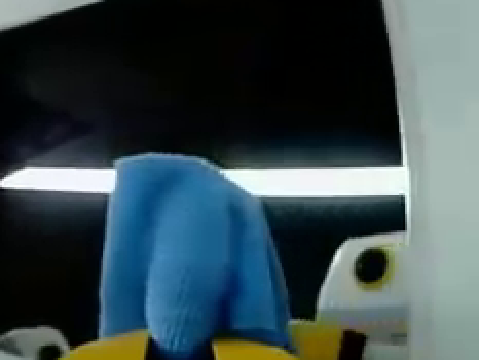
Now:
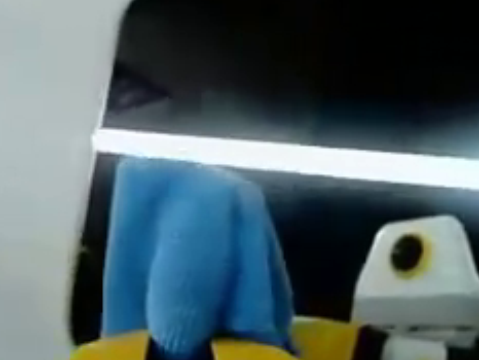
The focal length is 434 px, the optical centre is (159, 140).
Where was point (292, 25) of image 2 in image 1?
[37, 68]
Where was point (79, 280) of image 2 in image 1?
out of view
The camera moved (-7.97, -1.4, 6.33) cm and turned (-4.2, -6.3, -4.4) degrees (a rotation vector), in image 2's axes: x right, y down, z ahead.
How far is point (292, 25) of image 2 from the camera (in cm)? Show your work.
Same point in image 1: (37, 68)
Lens distortion: too large to triangulate
Estimated depth ≈ 14.2 cm
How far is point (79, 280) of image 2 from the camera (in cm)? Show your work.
Same point in image 1: out of view, so can't triangulate
Estimated depth ≈ 16.5 cm
